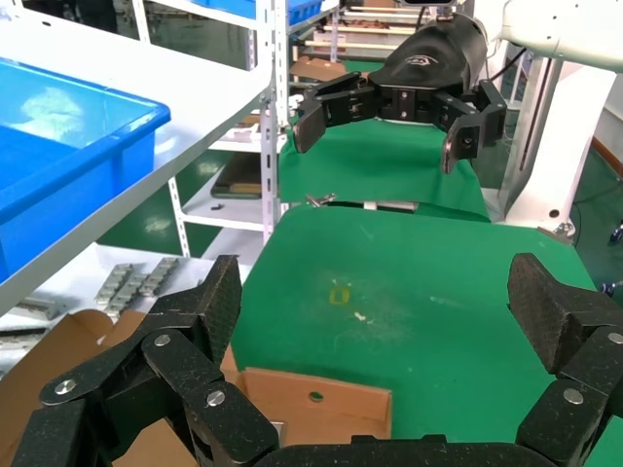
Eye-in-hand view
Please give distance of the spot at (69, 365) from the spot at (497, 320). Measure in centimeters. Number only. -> 58.6
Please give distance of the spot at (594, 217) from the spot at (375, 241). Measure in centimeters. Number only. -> 239.1
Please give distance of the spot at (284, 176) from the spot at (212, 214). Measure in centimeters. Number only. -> 46.9
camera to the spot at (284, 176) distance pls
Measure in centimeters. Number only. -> 142.2
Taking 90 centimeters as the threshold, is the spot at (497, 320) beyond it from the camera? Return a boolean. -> False
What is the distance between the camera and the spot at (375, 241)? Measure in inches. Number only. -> 32.0
